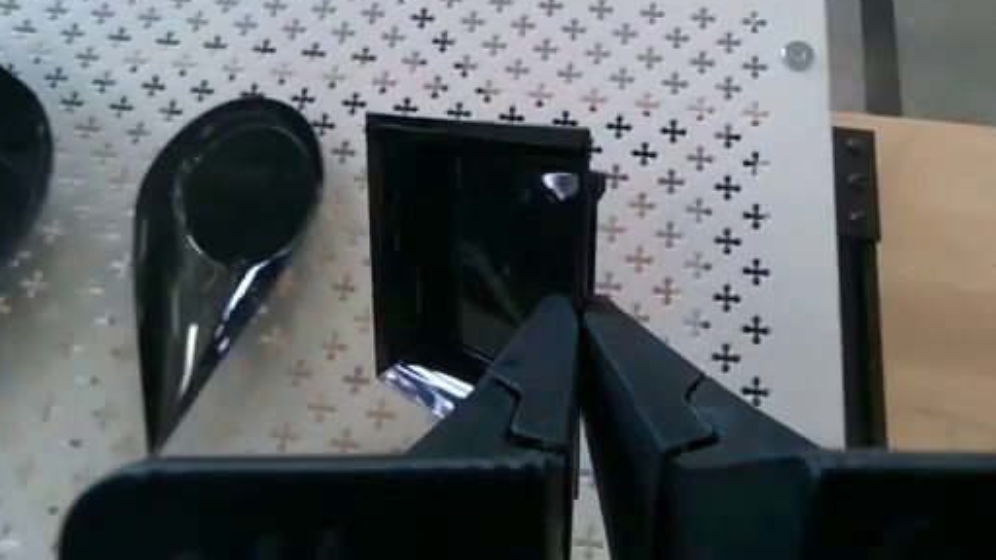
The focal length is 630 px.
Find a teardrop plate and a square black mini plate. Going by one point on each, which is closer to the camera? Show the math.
Teardrop plate: pixel (228, 253), depth ~ 16.3 cm
Square black mini plate: pixel (473, 232), depth ~ 12.5 cm
Depths: 12.5 < 16.3
Answer: square black mini plate
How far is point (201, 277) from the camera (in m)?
0.159
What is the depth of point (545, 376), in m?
0.073
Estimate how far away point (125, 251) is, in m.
0.179
